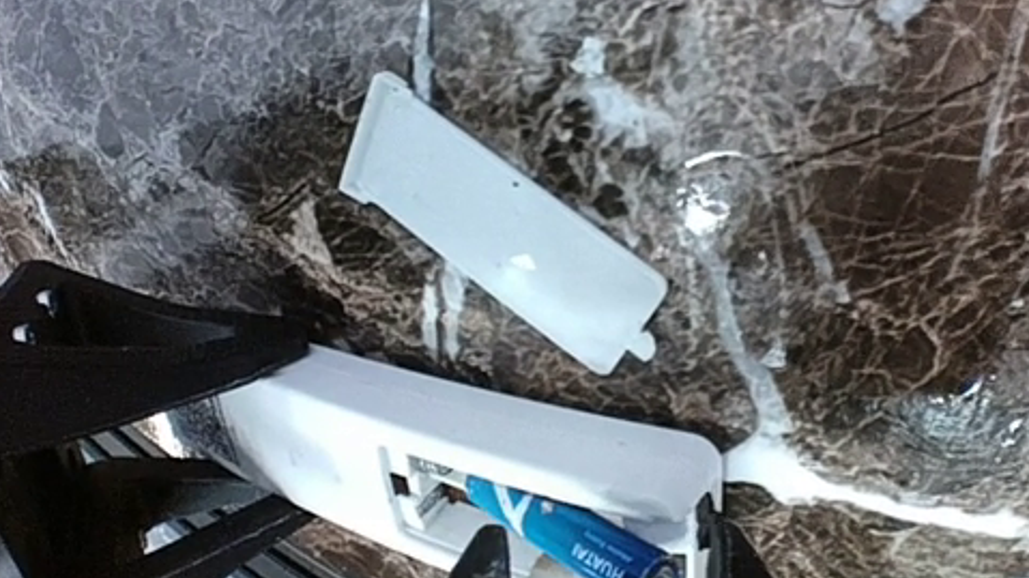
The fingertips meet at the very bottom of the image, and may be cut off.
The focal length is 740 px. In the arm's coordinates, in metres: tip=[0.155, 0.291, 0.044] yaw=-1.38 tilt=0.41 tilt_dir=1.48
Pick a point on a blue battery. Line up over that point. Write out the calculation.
Blue battery: pixel (598, 551)
Going straight down, the gripper lands at: (648, 484)
Offset right in the picture ≈ -0.005 m
Offset up in the picture ≈ -0.009 m
Picture right, in the arm's axes = (cos(yaw), sin(yaw)) = (cos(-1.38), sin(-1.38)) = (0.190, -0.982)
Picture up, in the arm's axes = (-sin(yaw), cos(yaw)) = (0.982, 0.190)
Move = offset right × picture right + offset up × picture up = -0.005 × (0.190, -0.982) + (-0.009) × (0.982, 0.190) = (-0.010, 0.003) m
Target = tip + move = (0.155, 0.291) + (-0.010, 0.003) = (0.145, 0.294) m
Length of the move = √((-0.010)² + 0.003²) = 0.010 m
Already lined up (within 0.02 m)? 0.010 < 0.02, so yes
